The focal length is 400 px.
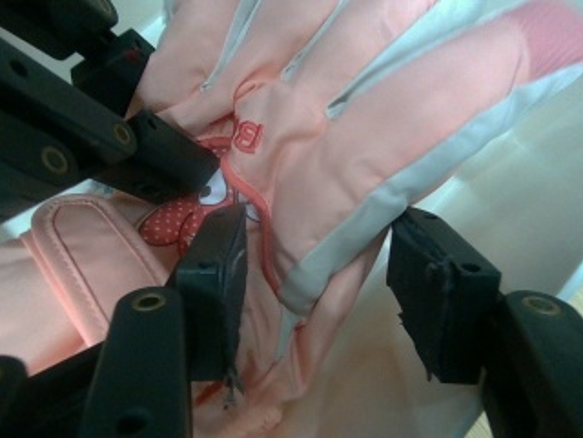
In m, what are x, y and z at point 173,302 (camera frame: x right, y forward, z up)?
(-0.019, 0.065, -0.014)

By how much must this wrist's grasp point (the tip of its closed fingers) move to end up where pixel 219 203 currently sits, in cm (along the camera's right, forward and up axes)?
(-2.9, 1.4, 1.1)

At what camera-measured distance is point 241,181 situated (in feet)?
0.38

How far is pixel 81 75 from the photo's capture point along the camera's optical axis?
11.0cm

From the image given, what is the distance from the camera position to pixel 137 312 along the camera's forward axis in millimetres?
61

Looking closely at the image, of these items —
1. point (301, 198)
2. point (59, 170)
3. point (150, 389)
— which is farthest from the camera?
point (301, 198)

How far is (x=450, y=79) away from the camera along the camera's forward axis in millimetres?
87

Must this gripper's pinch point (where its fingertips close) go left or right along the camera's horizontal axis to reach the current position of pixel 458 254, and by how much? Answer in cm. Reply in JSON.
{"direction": "right", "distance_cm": 2.6}

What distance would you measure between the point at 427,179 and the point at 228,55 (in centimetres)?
6.7

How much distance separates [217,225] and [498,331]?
0.187ft

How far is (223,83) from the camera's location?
11.5cm

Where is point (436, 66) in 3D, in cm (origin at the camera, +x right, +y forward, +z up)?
(3.2, 8.9, 3.4)

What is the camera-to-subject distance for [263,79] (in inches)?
4.46

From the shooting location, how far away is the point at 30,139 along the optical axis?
2.64 inches

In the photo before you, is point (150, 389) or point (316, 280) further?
point (316, 280)

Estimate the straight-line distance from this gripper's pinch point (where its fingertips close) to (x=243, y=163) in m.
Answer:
0.03

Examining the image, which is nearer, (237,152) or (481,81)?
(481,81)

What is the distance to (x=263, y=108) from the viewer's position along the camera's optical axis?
0.11 m

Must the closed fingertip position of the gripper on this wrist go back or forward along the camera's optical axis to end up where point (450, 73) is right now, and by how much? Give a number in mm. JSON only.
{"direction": "back", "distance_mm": 25}

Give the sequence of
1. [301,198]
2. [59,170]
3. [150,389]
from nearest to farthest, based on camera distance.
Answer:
[150,389] → [59,170] → [301,198]

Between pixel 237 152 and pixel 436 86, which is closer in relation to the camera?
pixel 436 86

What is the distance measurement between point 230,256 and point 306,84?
0.06m

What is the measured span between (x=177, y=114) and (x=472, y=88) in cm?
8.1

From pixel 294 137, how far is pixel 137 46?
50 millimetres

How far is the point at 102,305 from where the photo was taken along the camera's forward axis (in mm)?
107

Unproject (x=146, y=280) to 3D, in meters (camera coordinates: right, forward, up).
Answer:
(-0.043, 0.116, -0.018)

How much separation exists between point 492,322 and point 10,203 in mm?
89
